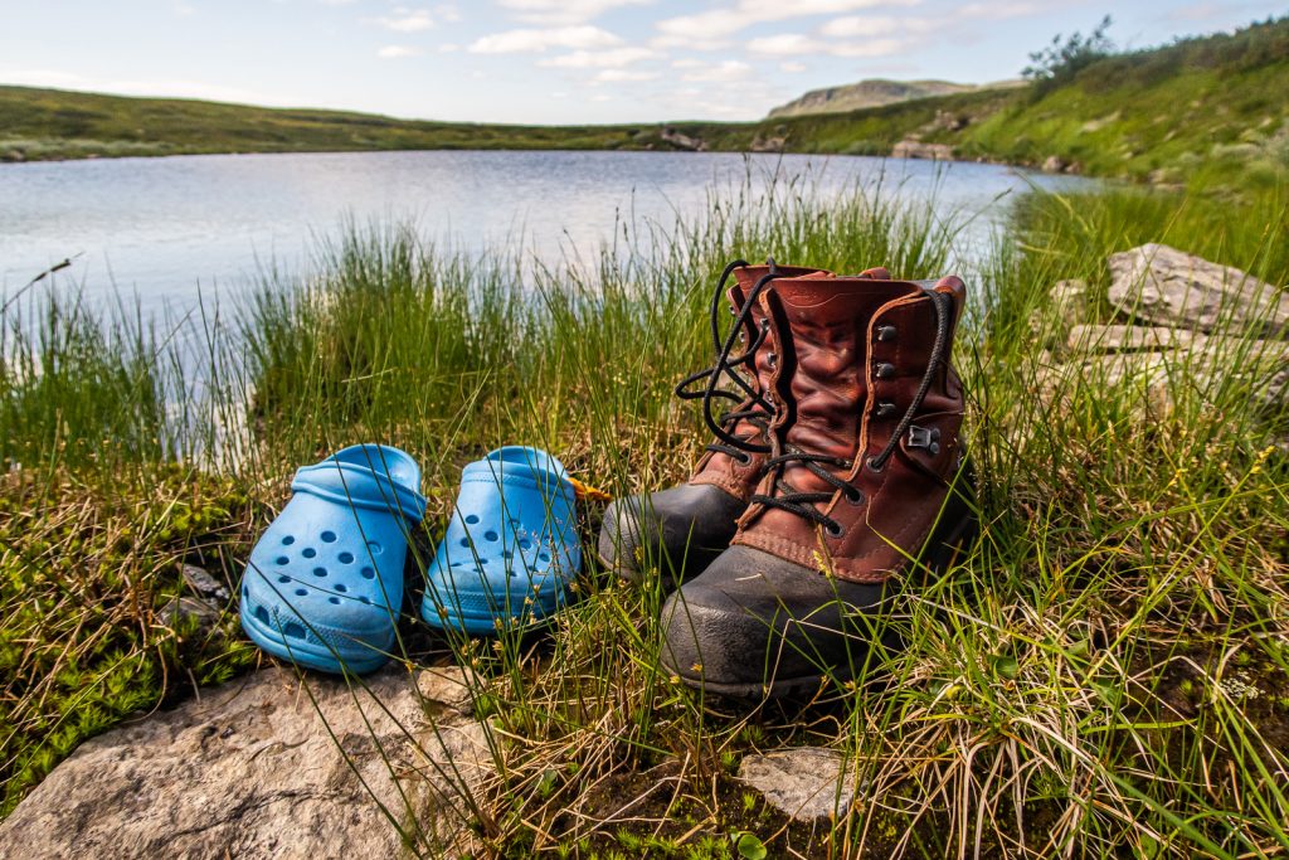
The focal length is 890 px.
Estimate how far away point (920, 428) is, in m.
0.607
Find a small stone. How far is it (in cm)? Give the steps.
Pixel: (802, 781)
Edge pixels: (739, 768), (854, 791)
Size in the image = √((854 - 739)² + (791 - 768)²) = 117 px
Real size ≈ 6.8 cm
Depth = focal length · real size / size in the image = 890 · 6.8 / 117 = 51.7 cm
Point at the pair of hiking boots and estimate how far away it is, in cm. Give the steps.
Pixel: (807, 481)
Edge pixels: (721, 690), (884, 272)
Size in the image = √((884 - 721)² + (690 - 272)²) = 449 px
Real size ≈ 30.6 cm
Depth = focal length · real size / size in the image = 890 · 30.6 / 449 = 60.7 cm
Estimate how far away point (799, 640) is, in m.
0.556
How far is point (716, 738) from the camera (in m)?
0.553
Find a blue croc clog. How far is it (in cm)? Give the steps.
Pixel: (334, 560)
Edge pixels: (292, 661), (383, 445)
Size in the image = √((383 - 292)² + (661 - 445)²) = 234 px
Real size ≈ 17.6 cm
Depth = focal length · real size / size in the image = 890 · 17.6 / 234 = 66.9 cm
